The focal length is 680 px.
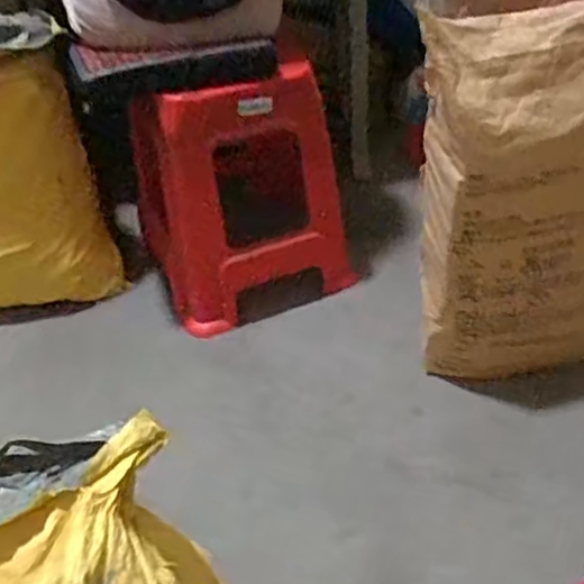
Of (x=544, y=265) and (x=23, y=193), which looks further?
(x=23, y=193)

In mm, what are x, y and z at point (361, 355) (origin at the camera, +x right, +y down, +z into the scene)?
(151, 140, 1466)

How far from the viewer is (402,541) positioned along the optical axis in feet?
3.66

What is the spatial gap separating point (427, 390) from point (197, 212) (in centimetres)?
60.3

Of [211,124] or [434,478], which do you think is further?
[211,124]

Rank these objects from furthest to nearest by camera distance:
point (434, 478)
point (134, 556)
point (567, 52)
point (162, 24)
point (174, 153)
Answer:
1. point (174, 153)
2. point (162, 24)
3. point (434, 478)
4. point (567, 52)
5. point (134, 556)

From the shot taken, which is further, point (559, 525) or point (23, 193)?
point (23, 193)

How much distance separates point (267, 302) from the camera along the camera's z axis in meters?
1.65

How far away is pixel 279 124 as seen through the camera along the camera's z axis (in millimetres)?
1389

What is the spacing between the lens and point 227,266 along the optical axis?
157.9 cm

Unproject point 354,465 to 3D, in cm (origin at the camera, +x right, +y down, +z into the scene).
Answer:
(11.8, 32.9, 126.0)

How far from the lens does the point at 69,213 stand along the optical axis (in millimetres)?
1546

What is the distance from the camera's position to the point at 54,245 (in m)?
1.57

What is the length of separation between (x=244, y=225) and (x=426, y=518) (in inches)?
29.00

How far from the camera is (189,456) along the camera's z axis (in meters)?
1.24

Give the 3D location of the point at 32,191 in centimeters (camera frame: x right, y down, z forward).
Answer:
(-49.0, -17.9, 149.3)

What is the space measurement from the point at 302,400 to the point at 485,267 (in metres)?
0.45

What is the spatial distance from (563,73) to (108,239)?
102.2 centimetres

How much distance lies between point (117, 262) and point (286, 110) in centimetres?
56.1

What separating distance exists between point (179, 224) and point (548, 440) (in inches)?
34.80

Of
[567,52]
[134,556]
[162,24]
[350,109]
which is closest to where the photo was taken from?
[134,556]

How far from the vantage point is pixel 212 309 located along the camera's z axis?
1629 mm

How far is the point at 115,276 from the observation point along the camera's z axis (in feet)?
5.55
